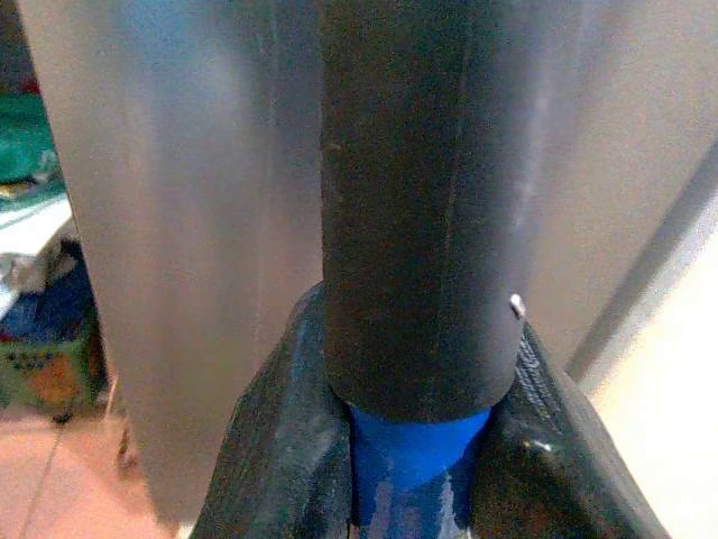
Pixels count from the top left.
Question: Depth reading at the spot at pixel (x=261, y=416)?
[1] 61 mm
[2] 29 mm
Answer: [1]

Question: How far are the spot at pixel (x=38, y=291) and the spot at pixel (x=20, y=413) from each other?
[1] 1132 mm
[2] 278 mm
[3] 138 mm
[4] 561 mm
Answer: [2]

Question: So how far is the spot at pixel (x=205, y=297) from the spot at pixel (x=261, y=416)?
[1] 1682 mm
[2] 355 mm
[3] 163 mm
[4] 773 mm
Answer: [2]

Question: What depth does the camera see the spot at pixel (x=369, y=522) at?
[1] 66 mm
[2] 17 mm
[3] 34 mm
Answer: [1]

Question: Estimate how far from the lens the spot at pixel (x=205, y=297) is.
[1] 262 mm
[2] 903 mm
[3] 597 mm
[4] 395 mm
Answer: [4]

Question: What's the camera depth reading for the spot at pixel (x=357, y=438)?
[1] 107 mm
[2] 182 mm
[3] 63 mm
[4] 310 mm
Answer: [3]

